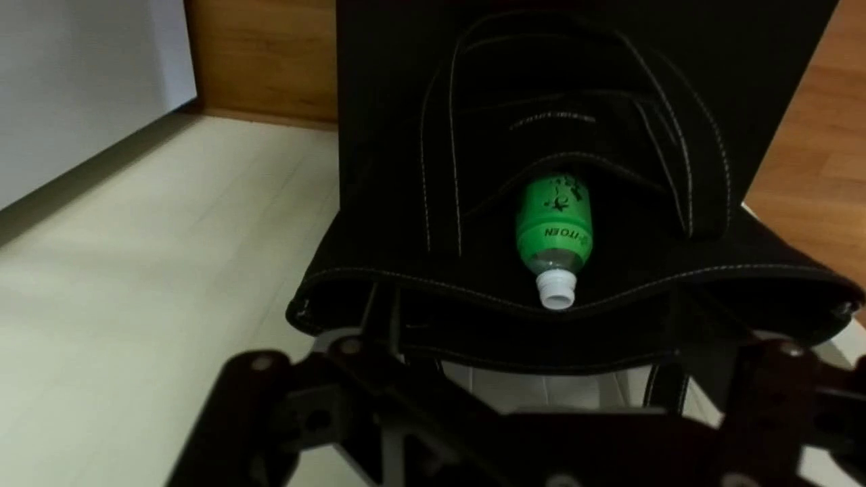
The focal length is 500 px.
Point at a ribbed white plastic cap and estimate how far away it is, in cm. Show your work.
Position in the image: (557, 281)
Edge pixels: (556, 269), (556, 310)
Size in the image = 310 − 269 = 41 px
True size ≈ 3.3 cm
Depth = focal length × true size / size in the image = 500 × 3.3 / 41 = 40.2 cm
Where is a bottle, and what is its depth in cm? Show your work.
Position in the image: (555, 217)
Edge pixels: (517, 244), (592, 239)
Size in the image = √((592 − 517)² + (244 − 239)²) = 75 px
True size ≈ 6.2 cm
Depth = focal length × true size / size in the image = 500 × 6.2 / 75 = 41.3 cm
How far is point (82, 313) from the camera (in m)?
0.587
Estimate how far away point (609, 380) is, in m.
0.563
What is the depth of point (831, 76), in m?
1.005
